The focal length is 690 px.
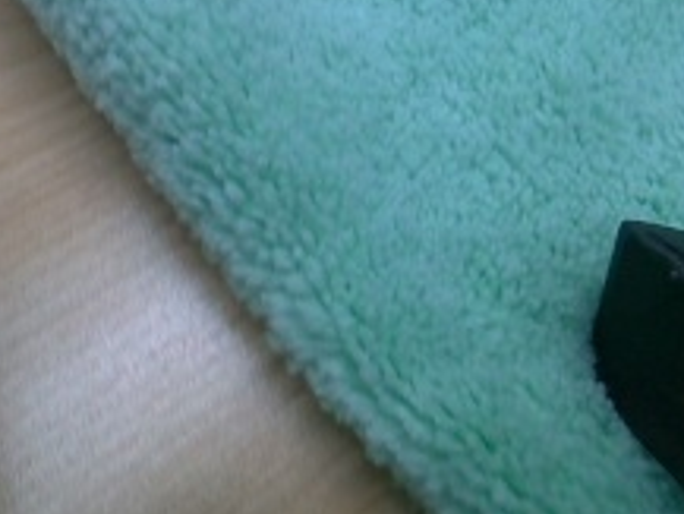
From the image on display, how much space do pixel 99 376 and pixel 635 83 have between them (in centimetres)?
9.2

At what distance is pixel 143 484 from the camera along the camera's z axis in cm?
8.8

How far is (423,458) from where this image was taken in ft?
0.28

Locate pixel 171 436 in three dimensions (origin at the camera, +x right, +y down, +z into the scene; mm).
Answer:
(-23, 25, 91)

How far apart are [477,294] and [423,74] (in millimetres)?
35

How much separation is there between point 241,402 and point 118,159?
4.2 cm

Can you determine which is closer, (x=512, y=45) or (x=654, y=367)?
(x=654, y=367)

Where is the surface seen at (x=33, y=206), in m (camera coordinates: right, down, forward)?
(-0.048, -0.008, 0.100)

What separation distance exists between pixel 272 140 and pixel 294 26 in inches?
0.77

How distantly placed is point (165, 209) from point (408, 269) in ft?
0.12

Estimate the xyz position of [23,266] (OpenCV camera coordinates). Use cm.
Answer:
(-4.7, 0.1, 9.6)

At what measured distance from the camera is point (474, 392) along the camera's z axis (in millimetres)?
88

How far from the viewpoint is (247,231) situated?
3.56 inches

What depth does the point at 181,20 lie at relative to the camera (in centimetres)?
9.7

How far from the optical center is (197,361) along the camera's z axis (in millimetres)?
96

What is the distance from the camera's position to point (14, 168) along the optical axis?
0.332 ft

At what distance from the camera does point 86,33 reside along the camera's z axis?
9.5cm

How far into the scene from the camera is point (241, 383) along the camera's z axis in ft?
0.32

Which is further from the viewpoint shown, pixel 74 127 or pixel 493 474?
pixel 74 127
